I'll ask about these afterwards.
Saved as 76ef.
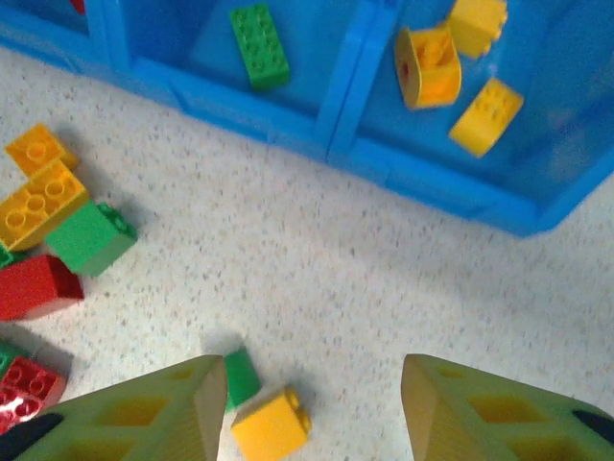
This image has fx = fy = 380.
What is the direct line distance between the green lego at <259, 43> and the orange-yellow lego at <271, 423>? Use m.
0.272 m

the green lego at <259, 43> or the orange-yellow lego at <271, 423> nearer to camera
the orange-yellow lego

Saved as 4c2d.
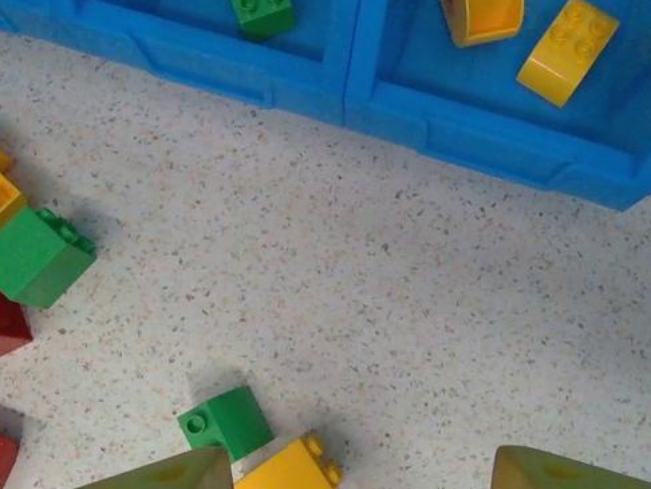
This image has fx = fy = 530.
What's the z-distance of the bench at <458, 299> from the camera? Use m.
0.280 m

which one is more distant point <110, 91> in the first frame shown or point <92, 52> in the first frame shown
point <110, 91> in the first frame shown

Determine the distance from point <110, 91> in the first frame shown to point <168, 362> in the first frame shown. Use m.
0.217 m

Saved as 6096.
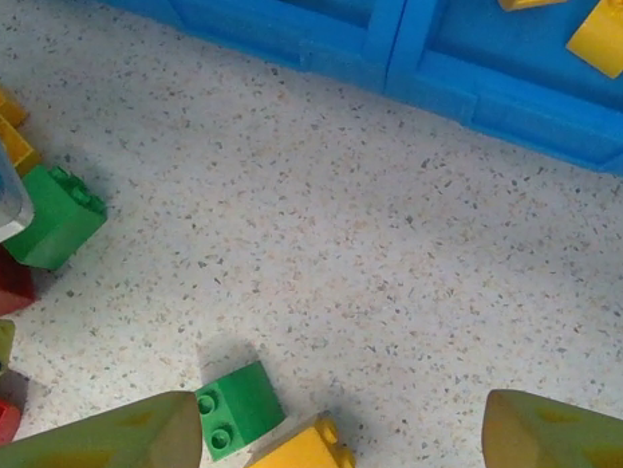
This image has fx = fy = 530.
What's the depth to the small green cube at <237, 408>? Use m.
0.235 m

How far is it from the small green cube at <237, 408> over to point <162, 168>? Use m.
0.133 m

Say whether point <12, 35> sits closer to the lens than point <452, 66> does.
nope

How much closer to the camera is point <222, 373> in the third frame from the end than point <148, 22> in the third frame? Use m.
0.213 m

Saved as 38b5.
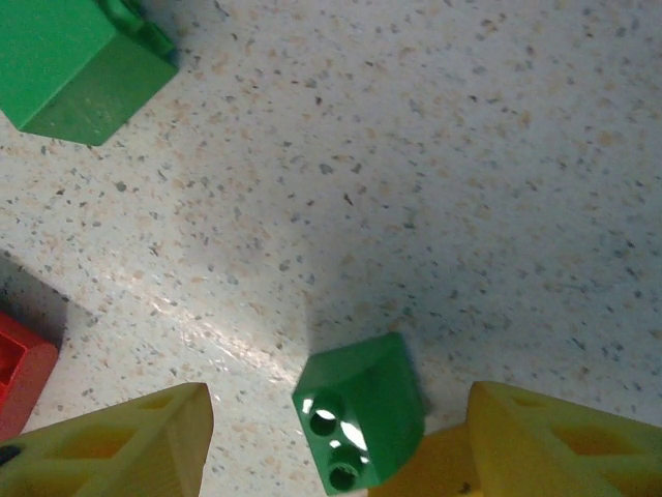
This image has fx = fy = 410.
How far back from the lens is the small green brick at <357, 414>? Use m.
0.106 m

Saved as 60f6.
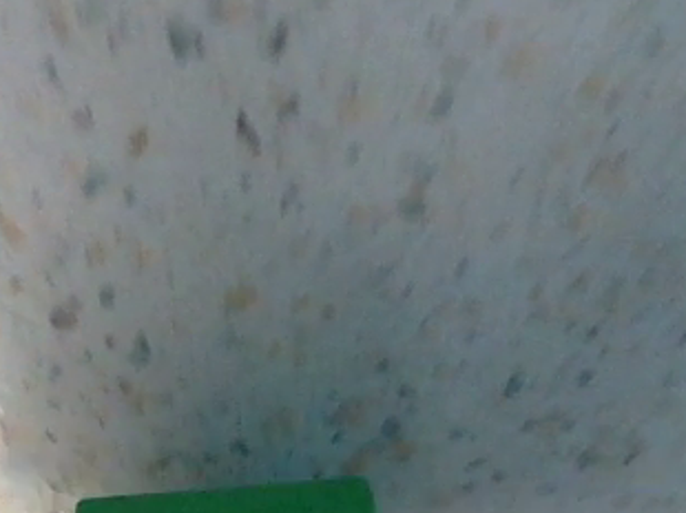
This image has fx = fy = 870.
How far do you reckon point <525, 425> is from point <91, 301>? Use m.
0.056 m

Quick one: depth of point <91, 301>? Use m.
0.099 m

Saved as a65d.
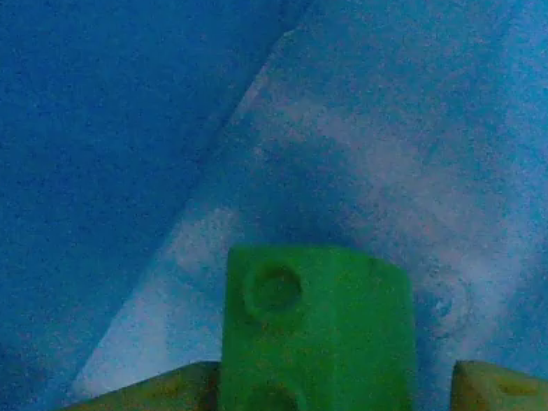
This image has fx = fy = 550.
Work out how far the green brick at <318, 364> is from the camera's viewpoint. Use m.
0.073 m

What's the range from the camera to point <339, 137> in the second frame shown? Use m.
0.309 m

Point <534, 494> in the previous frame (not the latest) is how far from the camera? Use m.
0.115 m

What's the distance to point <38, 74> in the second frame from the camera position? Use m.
0.331 m

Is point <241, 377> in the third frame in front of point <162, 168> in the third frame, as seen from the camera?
yep

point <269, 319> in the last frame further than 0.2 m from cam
nope

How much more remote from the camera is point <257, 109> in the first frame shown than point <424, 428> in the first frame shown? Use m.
0.166 m

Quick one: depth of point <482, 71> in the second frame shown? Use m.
0.313 m

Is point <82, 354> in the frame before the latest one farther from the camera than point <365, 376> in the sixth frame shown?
yep

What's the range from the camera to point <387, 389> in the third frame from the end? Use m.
0.115 m

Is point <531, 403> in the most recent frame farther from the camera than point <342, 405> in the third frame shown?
nope

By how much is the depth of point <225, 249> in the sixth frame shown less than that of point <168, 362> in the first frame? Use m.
0.136 m

